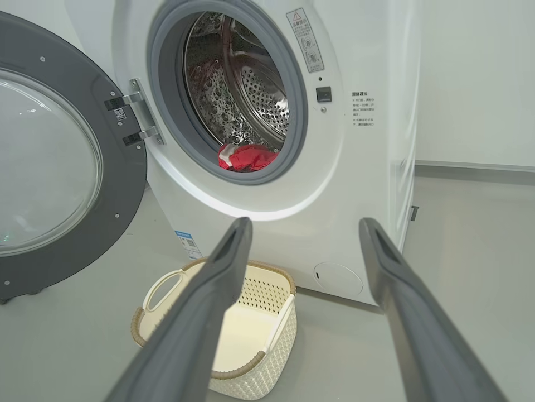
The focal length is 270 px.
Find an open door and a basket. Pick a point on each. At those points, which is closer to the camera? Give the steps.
Open door: pixel (122, 184), depth ≈ 51.7 cm
Basket: pixel (267, 347), depth ≈ 39.1 cm
Depths: 39.1 < 51.7
Closer: basket
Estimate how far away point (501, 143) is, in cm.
80.6
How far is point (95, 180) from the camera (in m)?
0.478
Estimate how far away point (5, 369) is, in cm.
59.1
